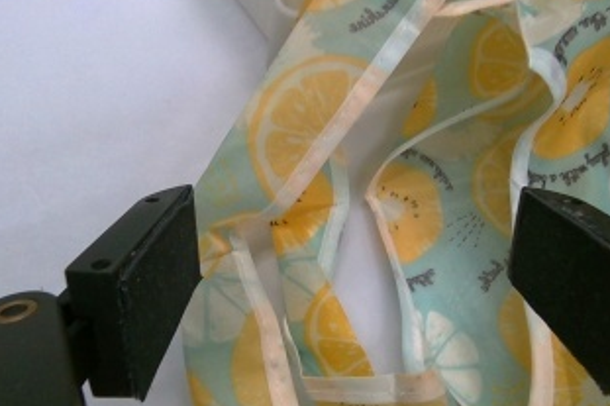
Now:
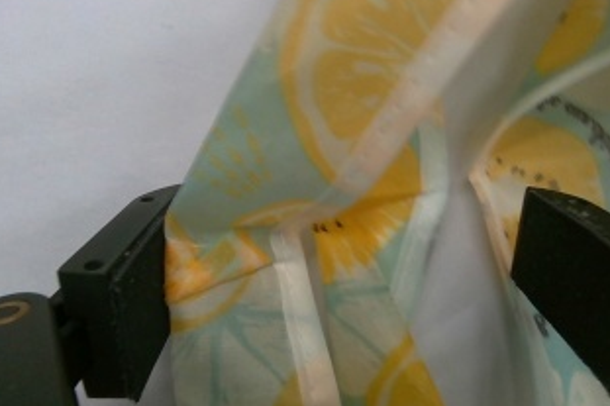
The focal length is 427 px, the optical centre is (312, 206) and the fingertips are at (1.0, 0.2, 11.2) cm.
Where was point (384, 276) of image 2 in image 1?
[313, 251]
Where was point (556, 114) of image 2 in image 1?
[414, 161]
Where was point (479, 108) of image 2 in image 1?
[367, 153]
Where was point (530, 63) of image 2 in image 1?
[399, 130]
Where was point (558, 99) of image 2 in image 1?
[416, 152]
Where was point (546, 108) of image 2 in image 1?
[409, 157]
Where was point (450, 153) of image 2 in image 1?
[350, 182]
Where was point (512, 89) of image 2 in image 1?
[389, 145]
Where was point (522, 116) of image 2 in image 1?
[393, 161]
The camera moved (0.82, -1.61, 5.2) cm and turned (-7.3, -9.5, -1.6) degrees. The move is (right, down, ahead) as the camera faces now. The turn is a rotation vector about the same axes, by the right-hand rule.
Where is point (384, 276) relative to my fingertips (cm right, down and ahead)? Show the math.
Match in image 1: (313, 251)
Lens distortion: small
With the camera's turn undone = (313, 251) rotated by (7.3, 9.5, 1.6) degrees = (384, 198)
Shift in y = 198 - 276 = -78 px
Pixels from centre = 198 - 206 = -8 px
Depth = (focal length * move down - pixels from centre * move ahead) / shift = (427 * (-1.61) - (-8) * 5.2) / (-78) = (-687.47 - (-41.6)) / (-78) = -645.87 / (-78) = 8.3 cm
Right of the camera = (x - centre x) * depth / focal length = (384 - 312) * 8.3 / 427 = 1.4 cm
Down from the camera = (y - centre y) * depth / focal length = (276 - 206) * 8.3 / 427 = 1.4 cm
Offset = (right, down, depth) - fingertips = (1.4, 1.4, 8.3) - (1.0, 0.2, 11.2) = (0.4, 1.2, -2.9) cm
Between the fingers? maybe
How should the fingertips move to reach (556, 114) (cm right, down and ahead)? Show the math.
Match in image 1: (414, 161)
Lens distortion: small
With the camera's turn undone = (414, 161) rotated by (7.3, 9.5, 1.6) degrees = (498, 105)
Shift in x = 498 - 556 = -58 px
Pixels from centre = 498 - 312 = 186 px
Depth = (focal length * move right - pixels from centre * move ahead) / shift = (427 * 0.82 - 186 * 5.2) / (-58) = (350.14 - 967.2) / (-58) = -617.06 / (-58) = 10.6 cm
Right of the camera = (x - centre x) * depth / focal length = (556 - 312) * 10.6 / 427 = 6.1 cm
Down from the camera = (y - centre y) * depth / focal length = (114 - 206) * 10.6 / 427 = -2.3 cm
Offset = (right, down, depth) - fingertips = (6.1, -2.3, 10.6) - (1.0, 0.2, 11.2) = (5.1, -2.5, -0.6) cm
Between the fingers? no
